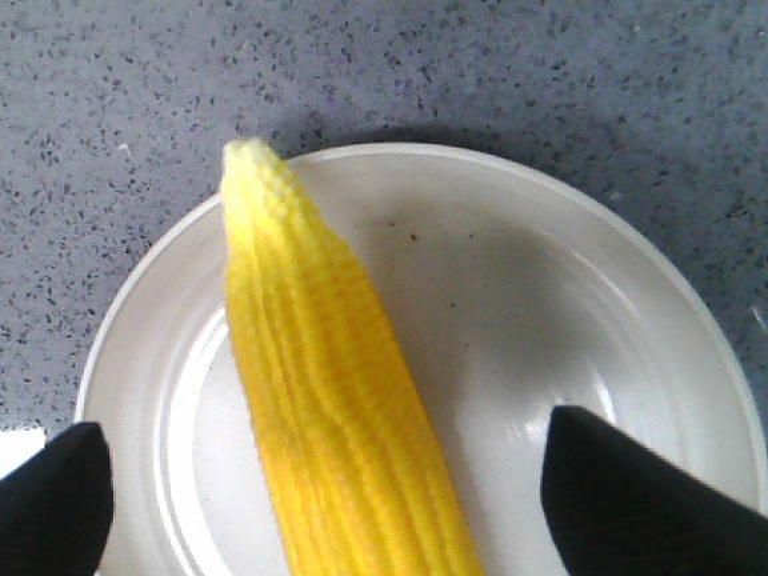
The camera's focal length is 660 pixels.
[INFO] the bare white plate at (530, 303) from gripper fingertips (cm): 9.5
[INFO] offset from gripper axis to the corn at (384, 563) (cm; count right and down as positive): [1.3, 4.1]
